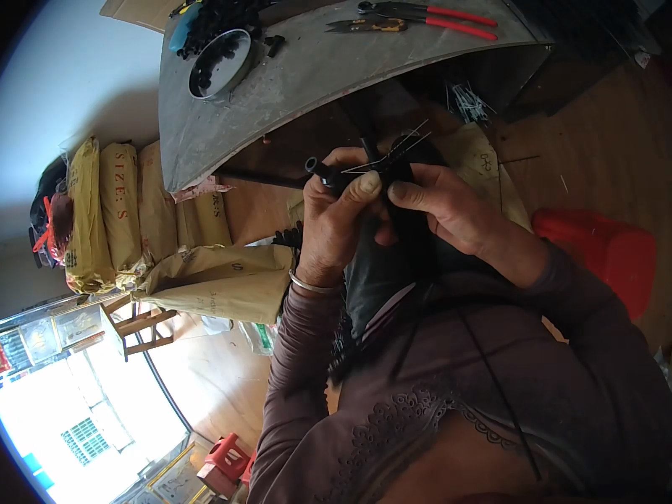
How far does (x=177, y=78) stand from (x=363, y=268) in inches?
23.09

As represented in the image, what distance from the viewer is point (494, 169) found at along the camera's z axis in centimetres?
90.1

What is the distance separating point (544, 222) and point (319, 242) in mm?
1005

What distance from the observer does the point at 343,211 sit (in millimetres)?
219

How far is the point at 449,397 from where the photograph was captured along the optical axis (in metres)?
0.15

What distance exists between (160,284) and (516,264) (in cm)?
122.3

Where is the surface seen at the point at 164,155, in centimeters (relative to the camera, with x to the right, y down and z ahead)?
(-35.1, -19.1, 41.3)

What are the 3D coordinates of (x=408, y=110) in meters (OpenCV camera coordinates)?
(0.301, -0.610, 0.962)

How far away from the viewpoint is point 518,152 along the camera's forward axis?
2.833ft

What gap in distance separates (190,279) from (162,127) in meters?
0.77

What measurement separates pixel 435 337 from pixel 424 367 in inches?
1.86

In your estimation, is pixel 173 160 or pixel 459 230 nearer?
pixel 459 230

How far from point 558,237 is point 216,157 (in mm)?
1002

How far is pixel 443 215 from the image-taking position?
207 millimetres

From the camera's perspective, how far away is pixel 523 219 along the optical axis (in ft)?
2.87

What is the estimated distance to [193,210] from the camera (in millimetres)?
1149

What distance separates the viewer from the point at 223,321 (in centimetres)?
152.6

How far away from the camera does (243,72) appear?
1.079 feet

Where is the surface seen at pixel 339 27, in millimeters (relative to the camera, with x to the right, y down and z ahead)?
(-5, -329, 273)

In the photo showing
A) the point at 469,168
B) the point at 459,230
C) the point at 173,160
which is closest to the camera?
the point at 459,230

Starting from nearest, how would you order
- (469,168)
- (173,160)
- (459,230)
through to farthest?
(459,230) < (173,160) < (469,168)
